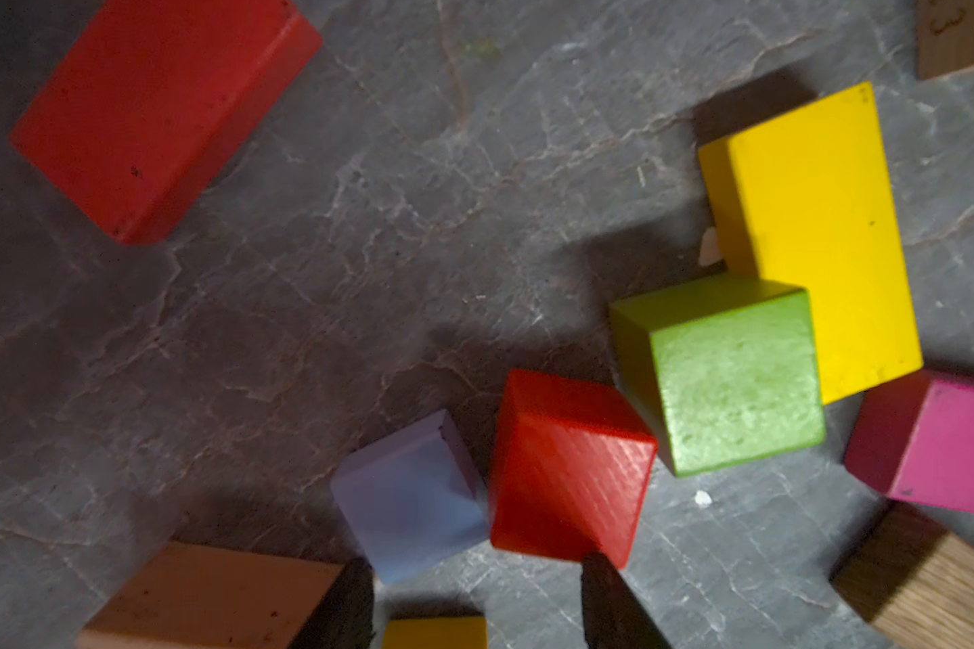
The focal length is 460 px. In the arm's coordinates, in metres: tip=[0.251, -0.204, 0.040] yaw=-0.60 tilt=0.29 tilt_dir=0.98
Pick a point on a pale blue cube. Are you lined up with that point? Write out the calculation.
Pale blue cube: pixel (411, 498)
Going straight down, the gripper lands at: (478, 532)
Offset right in the picture ≈ -0.016 m
Offset up in the picture ≈ 0.009 m
Picture right, in the arm's axes = (cos(yaw), sin(yaw)) = (cos(-0.60), sin(-0.60)) = (0.825, -0.565)
Picture up, in the arm's axes = (-sin(yaw), cos(yaw)) = (0.565, 0.825)
Move = offset right × picture right + offset up × picture up = -0.016 × (0.825, -0.565) + 0.009 × (0.565, 0.825) = (-0.008, 0.016) m
New position = tip + move = (0.251, -0.204) + (-0.008, 0.016) = (0.243, -0.188) m
Length of the move = √((-0.008)² + 0.016²) = 0.018 m
Lined up (within 0.02 m)? 0.018 < 0.02, so yes
